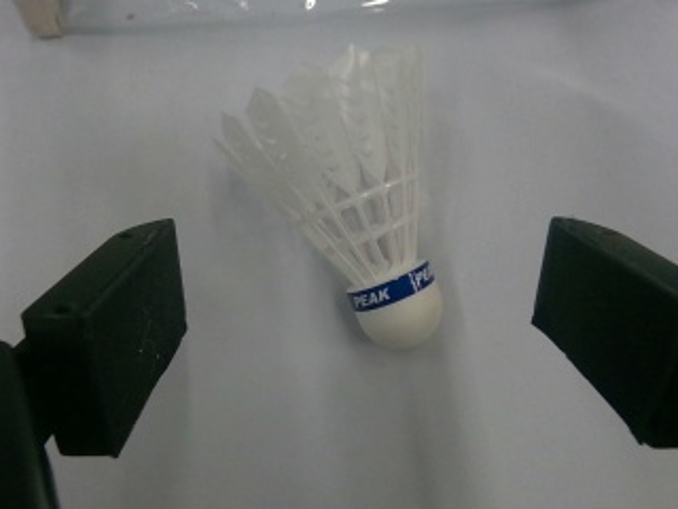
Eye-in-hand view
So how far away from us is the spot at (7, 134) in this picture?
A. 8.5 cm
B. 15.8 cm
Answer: B. 15.8 cm
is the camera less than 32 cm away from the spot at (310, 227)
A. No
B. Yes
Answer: B. Yes
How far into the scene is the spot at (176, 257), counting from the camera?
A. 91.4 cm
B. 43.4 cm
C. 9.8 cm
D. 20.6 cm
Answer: C. 9.8 cm
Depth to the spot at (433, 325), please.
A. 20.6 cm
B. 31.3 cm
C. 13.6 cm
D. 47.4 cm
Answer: C. 13.6 cm
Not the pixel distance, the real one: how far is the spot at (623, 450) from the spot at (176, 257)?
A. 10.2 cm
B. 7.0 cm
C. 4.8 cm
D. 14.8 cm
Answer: D. 14.8 cm
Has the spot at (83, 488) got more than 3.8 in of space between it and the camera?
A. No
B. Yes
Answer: B. Yes
